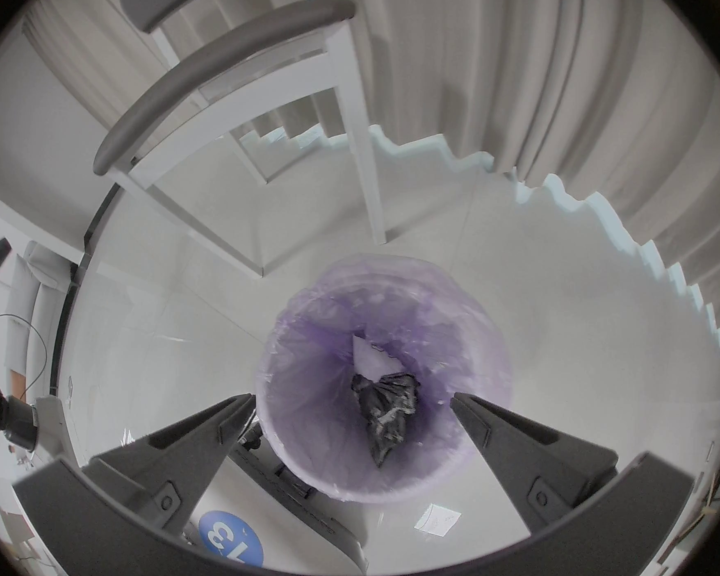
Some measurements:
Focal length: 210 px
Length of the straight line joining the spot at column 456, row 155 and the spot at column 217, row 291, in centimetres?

79.8 cm

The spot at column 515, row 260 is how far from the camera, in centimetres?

42.7 cm

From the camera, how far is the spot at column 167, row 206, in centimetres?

25.9 cm

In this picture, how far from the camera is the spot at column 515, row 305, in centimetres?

39.6 cm

